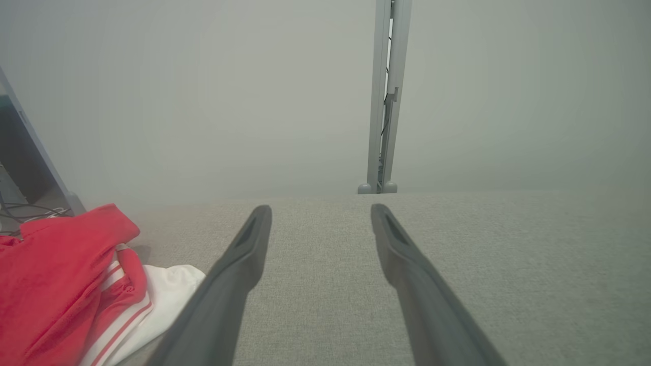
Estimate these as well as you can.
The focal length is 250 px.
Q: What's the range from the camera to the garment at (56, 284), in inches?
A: 7.8 in
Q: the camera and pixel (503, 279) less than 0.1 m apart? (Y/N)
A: N
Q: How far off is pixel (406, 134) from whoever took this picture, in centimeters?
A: 65.7 cm
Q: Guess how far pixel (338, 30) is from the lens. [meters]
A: 0.531 m
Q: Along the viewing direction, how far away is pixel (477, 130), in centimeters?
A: 64.5 cm
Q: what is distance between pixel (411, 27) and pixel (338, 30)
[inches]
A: 6.4 in
